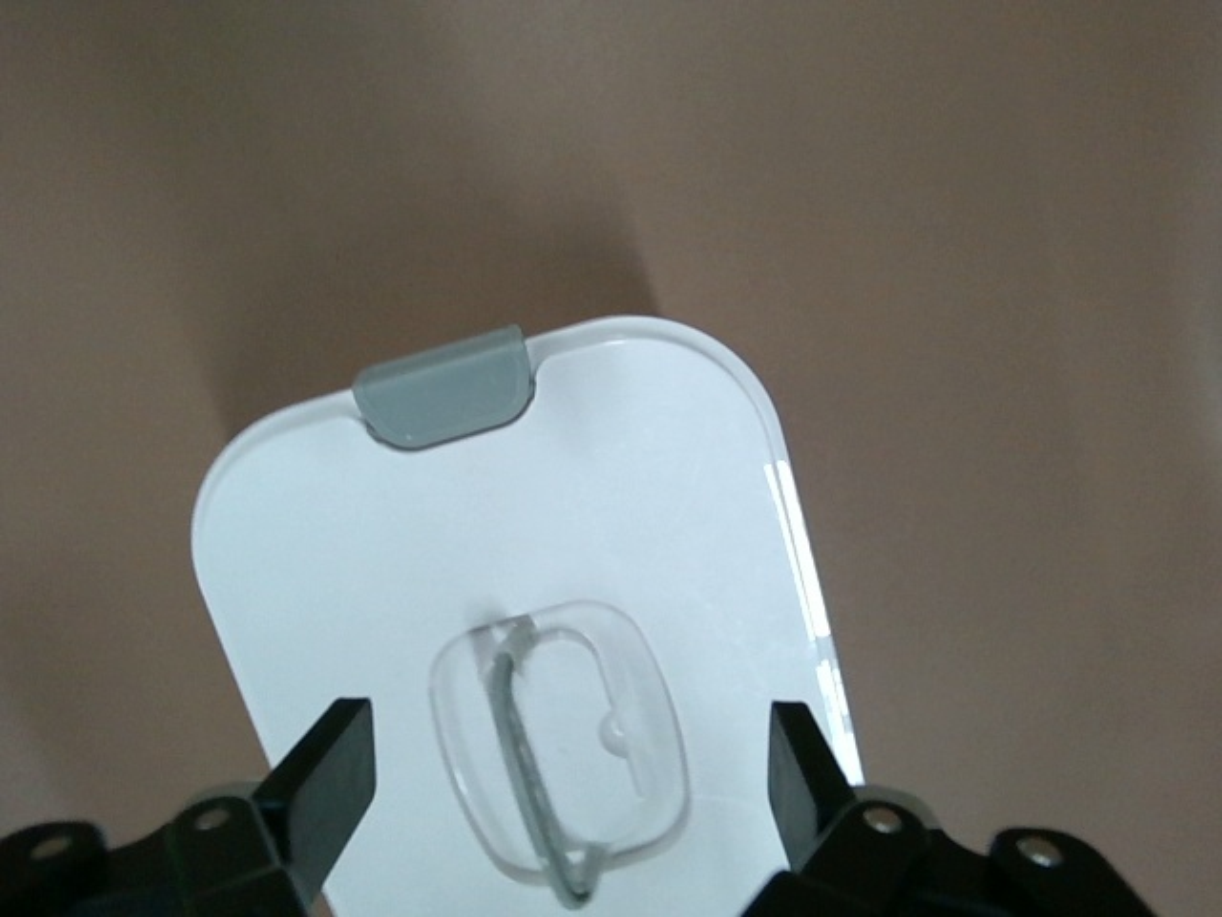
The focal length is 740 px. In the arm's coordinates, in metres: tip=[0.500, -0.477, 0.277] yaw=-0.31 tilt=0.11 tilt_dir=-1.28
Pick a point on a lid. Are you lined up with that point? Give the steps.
Lid: pixel (571, 497)
Going straight down, the gripper lands at: (569, 566)
Offset right in the image: about 0.002 m
Offset up in the image: about 0.028 m
Image right, in the arm's axes = (cos(yaw), sin(yaw)) = (cos(-0.31), sin(-0.31)) = (0.952, -0.305)
Image up, in the arm's axes = (-sin(yaw), cos(yaw)) = (0.305, 0.952)
Move = offset right * image right + offset up * image up = 0.002 * (0.952, -0.305) + 0.028 * (0.305, 0.952) = (0.010, 0.026) m
Target = tip + move = (0.500, -0.477) + (0.010, 0.026) = (0.510, -0.451) m
Distance to move = sqrt(0.010^2 + 0.026^2) = 0.028 m
Lined up (within 0.02 m)? 0.028 >= 0.02, so no
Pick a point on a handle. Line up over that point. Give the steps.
Handle: pixel (564, 734)
Going straight down, the gripper lands at: (569, 566)
Offset right in the image: about -0.005 m
Offset up in the image: about -0.074 m
Image right, in the arm's axes = (cos(yaw), sin(yaw)) = (cos(-0.31), sin(-0.31)) = (0.952, -0.305)
Image up, in the arm's axes = (-sin(yaw), cos(yaw)) = (0.305, 0.952)
Move = offset right * image right + offset up * image up = -0.005 * (0.952, -0.305) + (-0.074) * (0.305, 0.952) = (-0.027, -0.069) m
Target = tip + move = (0.500, -0.477) + (-0.027, -0.069) = (0.473, -0.546) m
Distance to move = sqrt((-0.027)^2 + (-0.069)^2) = 0.074 m
Lined up before moving (within 0.02 m)? 0.074 >= 0.02, so no
